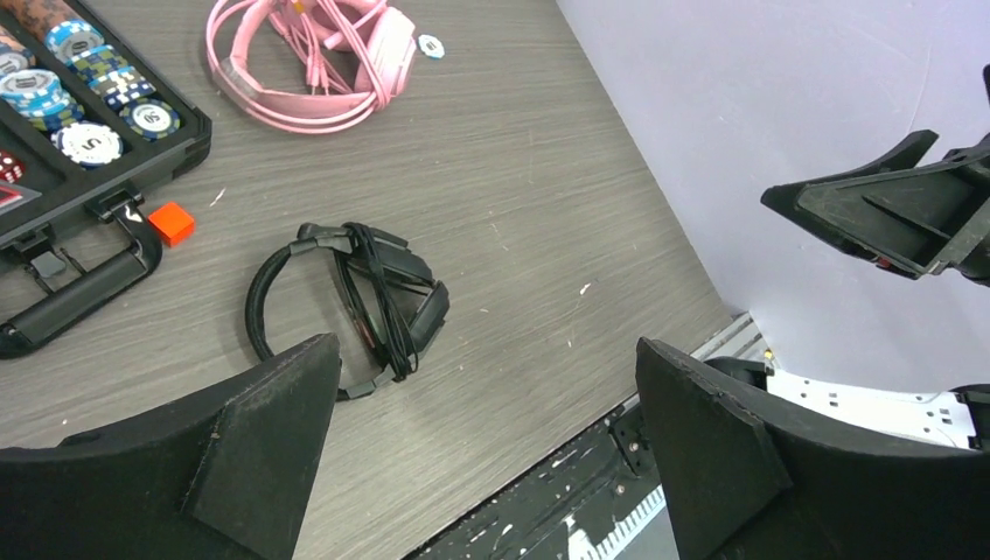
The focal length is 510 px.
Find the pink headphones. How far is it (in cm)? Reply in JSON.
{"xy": [358, 26], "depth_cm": 52.9}
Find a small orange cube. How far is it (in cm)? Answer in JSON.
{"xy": [169, 218], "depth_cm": 42.6}
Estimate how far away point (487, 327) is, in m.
0.583
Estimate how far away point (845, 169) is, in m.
0.688
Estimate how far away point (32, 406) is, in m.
0.357
